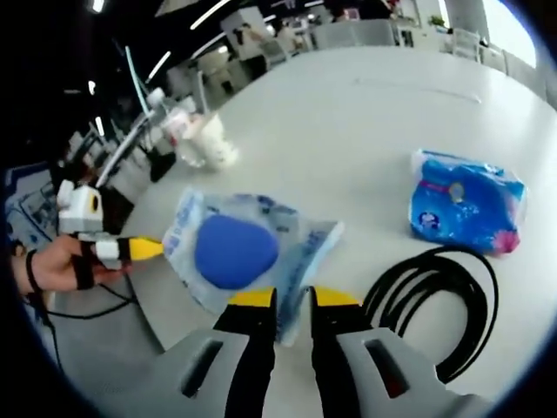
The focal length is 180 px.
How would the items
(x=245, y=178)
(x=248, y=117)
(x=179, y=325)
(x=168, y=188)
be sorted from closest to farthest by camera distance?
1. (x=179, y=325)
2. (x=245, y=178)
3. (x=168, y=188)
4. (x=248, y=117)

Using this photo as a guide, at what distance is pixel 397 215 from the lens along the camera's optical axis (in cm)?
14.1

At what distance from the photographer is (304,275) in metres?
0.127

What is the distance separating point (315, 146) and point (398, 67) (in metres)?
0.410

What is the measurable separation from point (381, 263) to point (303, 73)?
1.908 ft

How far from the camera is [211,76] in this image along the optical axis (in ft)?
10.510

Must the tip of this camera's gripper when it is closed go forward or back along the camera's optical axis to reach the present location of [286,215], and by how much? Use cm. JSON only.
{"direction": "forward", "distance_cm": 4.6}

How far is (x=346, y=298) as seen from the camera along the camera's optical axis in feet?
0.277

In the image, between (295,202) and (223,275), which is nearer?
(223,275)

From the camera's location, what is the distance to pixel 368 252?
0.441ft

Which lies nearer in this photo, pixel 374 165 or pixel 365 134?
pixel 374 165

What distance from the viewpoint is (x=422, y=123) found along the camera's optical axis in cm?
18.9

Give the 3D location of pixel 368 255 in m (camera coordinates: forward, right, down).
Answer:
(0.133, 0.065, 0.040)

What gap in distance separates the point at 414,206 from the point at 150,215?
43.7 cm

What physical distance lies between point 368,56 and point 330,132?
1.745 feet

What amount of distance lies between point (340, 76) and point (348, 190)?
0.375 metres

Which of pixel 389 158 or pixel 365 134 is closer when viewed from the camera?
pixel 389 158

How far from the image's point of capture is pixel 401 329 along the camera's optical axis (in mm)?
86

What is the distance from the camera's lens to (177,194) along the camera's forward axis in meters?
0.303

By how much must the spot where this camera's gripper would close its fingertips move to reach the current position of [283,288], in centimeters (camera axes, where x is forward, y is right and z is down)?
(0.8, -1.4, 1.1)

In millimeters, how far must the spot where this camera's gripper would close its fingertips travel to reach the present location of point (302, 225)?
51

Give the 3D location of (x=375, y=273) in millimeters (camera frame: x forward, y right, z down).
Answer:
(123, 67, 52)

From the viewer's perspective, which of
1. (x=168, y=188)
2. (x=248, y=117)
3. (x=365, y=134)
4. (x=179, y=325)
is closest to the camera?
(x=179, y=325)

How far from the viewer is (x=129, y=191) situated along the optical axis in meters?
1.285

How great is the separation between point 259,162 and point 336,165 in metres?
0.111

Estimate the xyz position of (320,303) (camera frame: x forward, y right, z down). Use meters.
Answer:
(0.080, 0.016, 0.048)

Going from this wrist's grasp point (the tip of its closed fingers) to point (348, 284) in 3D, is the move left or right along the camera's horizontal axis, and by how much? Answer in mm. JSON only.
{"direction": "right", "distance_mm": 36}
